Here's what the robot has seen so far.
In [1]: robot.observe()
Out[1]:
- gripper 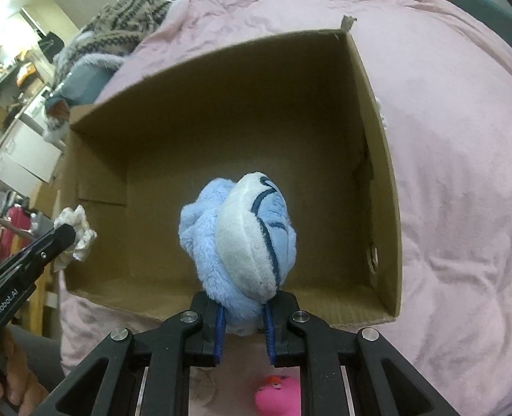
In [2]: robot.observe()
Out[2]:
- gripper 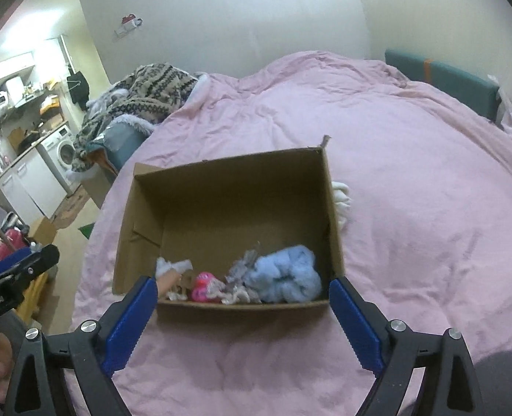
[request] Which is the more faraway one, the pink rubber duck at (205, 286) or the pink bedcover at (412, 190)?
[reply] pink bedcover
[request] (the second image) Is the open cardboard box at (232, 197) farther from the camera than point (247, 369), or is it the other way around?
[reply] open cardboard box at (232, 197)
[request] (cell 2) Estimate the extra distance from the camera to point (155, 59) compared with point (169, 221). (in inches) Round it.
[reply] 38
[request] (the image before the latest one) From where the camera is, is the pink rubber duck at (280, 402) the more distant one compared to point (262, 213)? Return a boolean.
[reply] true
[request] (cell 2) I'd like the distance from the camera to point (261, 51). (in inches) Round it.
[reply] 55
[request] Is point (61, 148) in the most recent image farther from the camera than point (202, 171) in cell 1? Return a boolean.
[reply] true
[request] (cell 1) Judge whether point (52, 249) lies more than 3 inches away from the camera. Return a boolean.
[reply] true
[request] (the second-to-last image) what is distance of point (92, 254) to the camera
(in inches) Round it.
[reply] 8
